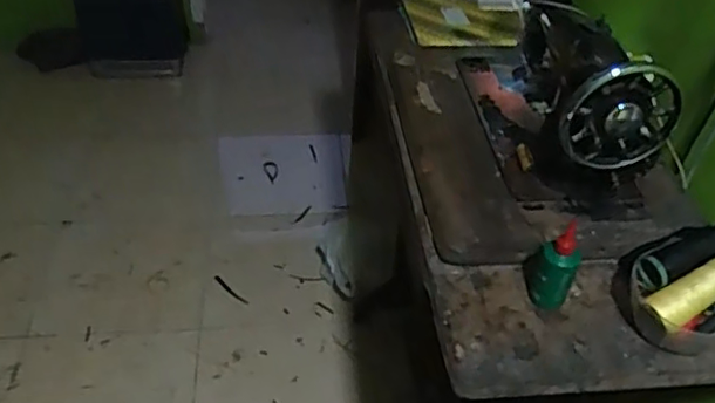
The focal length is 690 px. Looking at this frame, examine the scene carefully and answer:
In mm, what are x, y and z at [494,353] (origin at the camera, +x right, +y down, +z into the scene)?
(145, 161, 731)

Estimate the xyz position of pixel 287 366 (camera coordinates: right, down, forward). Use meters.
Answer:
(-0.159, 0.377, 1.576)

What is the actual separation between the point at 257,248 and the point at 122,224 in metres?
0.386

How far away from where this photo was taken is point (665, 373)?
0.722 meters

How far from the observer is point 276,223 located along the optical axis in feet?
6.457

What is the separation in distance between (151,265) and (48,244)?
0.291m

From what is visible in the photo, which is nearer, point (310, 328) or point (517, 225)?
point (517, 225)

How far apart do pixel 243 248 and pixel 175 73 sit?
887mm

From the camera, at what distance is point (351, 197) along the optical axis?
2.016 m

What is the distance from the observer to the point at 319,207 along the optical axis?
2019 millimetres

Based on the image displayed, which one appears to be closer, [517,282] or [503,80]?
[517,282]

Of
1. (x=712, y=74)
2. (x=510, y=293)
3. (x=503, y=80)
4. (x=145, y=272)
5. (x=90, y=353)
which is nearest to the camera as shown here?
(x=510, y=293)

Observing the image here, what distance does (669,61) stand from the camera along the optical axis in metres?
1.070

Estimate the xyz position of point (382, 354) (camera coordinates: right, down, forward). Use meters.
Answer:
(0.057, 0.345, 1.555)

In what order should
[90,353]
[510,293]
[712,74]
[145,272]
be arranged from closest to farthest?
[510,293] < [712,74] < [90,353] < [145,272]

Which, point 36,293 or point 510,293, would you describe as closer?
point 510,293

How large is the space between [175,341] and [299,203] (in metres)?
0.576

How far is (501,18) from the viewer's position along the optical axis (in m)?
1.242

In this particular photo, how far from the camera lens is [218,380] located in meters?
1.539

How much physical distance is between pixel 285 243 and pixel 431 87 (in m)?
0.941

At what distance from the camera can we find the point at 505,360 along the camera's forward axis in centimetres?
72.4

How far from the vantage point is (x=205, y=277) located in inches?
69.52

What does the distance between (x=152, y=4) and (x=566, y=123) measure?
1.824 meters
